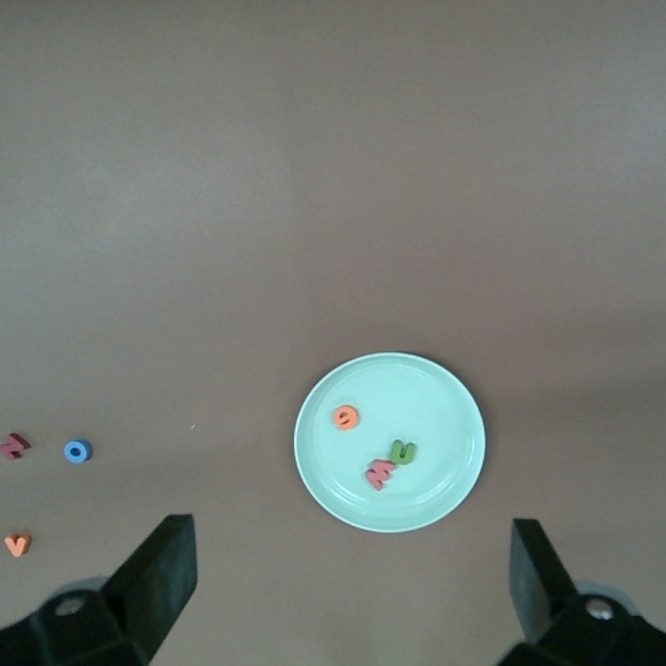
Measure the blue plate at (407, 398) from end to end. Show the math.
Physical size ~ 19.8 cm
Endpoints: (324, 507), (454, 378)
Size in the image = sqrt((454 - 324)**2 + (507 - 378)**2) = 183 px
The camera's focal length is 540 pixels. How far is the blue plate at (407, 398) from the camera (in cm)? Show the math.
Distance from the camera = focal length * physical size / size in the image = 540 * 19.8 / 183 = 58.4 cm
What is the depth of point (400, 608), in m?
0.62
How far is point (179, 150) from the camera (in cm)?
52.9
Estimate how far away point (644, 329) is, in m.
0.56
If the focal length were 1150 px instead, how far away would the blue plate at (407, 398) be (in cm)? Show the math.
Distance from the camera = focal length * physical size / size in the image = 1150 * 19.8 / 183 = 124.4 cm
